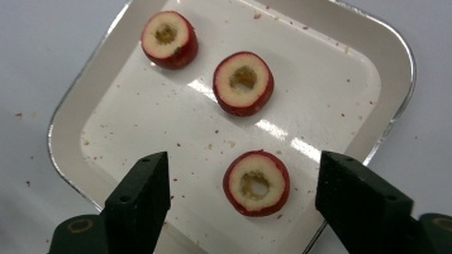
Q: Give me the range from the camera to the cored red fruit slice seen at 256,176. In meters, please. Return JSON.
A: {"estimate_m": 0.126}
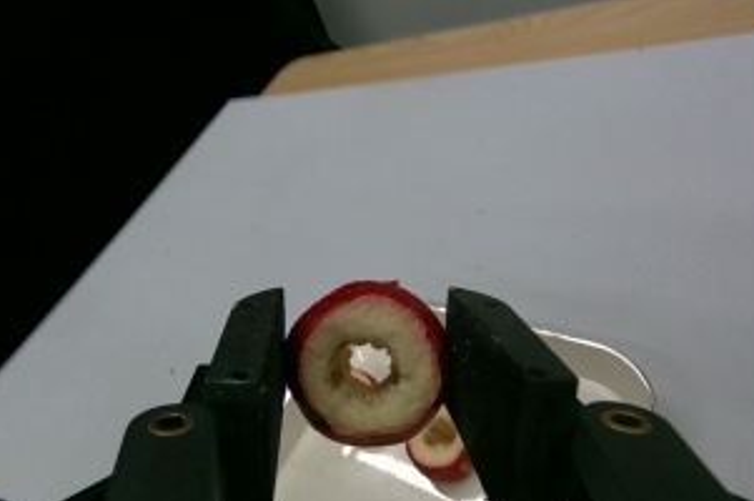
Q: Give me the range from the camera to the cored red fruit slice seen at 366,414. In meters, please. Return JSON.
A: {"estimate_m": 0.089}
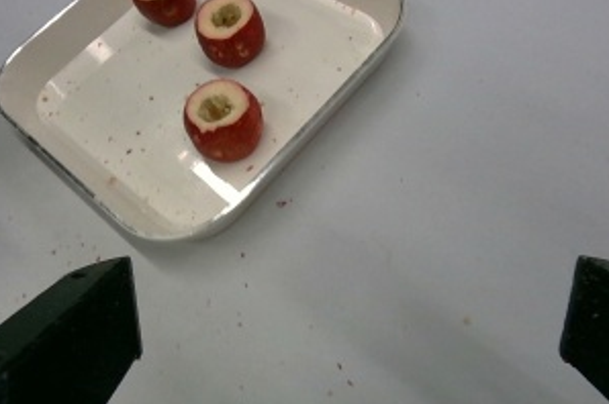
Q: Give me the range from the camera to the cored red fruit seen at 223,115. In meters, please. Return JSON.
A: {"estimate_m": 0.176}
